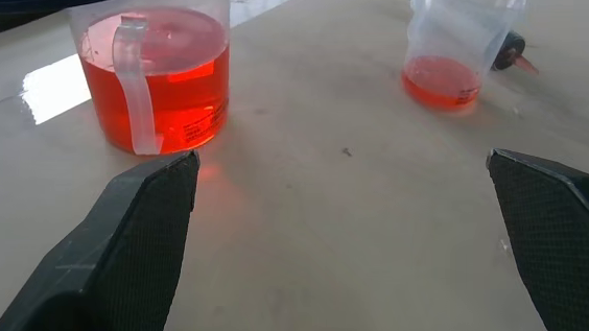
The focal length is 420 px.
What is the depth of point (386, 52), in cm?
35.1
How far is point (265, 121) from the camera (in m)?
0.267
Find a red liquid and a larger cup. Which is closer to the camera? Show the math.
Red liquid: at (439, 81), depth ≈ 29.3 cm
Larger cup: at (467, 8), depth ≈ 26.2 cm
Comparison: 26.2 < 29.3
Closer to the camera: larger cup
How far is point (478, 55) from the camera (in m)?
0.283
